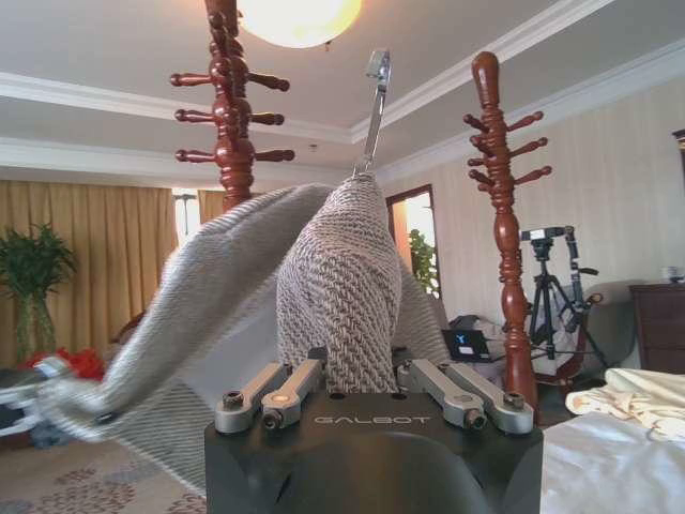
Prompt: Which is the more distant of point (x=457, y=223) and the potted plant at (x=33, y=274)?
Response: Point (x=457, y=223)

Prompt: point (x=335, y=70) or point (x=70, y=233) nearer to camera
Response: Point (x=335, y=70)

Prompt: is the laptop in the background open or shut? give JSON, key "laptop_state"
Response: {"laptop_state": "open"}

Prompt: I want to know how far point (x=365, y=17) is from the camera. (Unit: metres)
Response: About 2.50 m

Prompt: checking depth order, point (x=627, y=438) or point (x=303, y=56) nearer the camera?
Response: Point (x=627, y=438)

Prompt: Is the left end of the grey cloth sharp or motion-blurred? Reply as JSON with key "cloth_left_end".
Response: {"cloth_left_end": "motion-blurred"}

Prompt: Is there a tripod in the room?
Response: Yes, on the right side.

